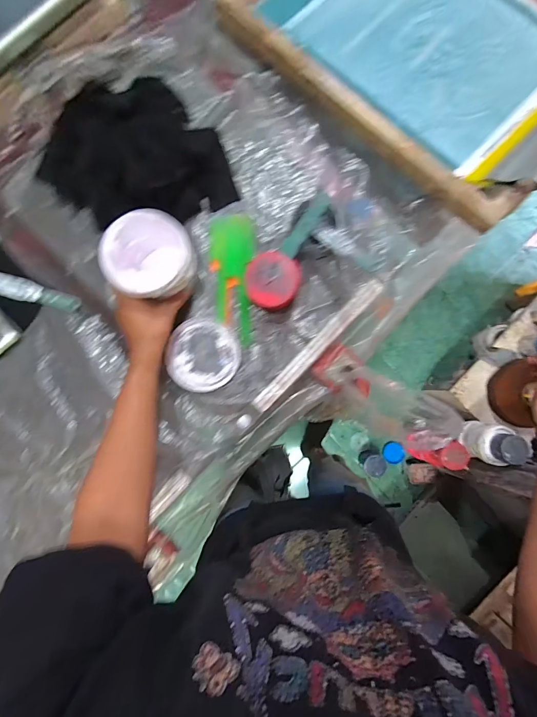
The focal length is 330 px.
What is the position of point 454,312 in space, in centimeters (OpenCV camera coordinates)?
(86.9, -21.6, 156.1)

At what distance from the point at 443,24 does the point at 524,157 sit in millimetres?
333

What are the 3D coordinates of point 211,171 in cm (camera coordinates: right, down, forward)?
(-10.7, -35.5, 63.3)

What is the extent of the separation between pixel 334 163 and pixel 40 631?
0.761 metres

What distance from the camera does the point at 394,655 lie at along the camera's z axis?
0.239 meters

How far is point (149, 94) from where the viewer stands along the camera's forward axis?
627 millimetres

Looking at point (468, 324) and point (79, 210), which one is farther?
point (468, 324)

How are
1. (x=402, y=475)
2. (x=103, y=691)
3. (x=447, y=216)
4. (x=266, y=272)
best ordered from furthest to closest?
(x=402, y=475) > (x=447, y=216) > (x=266, y=272) > (x=103, y=691)

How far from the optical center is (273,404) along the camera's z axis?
0.630m

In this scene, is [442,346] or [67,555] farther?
[442,346]

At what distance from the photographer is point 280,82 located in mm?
647

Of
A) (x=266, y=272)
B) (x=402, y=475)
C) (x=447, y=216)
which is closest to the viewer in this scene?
(x=266, y=272)

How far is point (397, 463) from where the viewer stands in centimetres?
145.7

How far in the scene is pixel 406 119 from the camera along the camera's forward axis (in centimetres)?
61.8

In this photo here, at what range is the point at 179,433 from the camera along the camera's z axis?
0.608 metres

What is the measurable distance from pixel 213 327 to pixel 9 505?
0.491 metres

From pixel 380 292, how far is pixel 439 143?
29.0 cm

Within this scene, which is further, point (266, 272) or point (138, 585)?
point (266, 272)

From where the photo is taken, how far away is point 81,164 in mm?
614

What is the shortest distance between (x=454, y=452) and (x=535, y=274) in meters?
1.067

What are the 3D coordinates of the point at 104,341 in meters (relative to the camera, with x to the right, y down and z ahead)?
(-0.307, -0.031, 0.625)

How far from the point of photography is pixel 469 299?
1556 mm

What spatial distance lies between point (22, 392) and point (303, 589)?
587 mm
